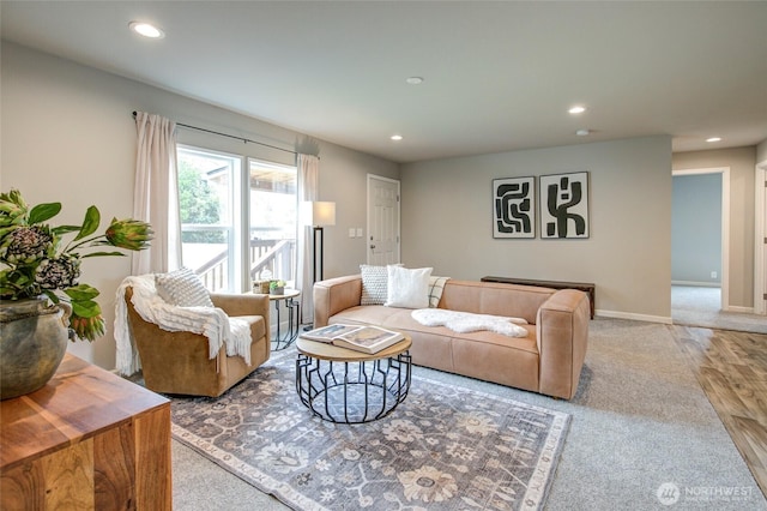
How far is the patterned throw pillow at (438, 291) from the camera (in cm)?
378.9
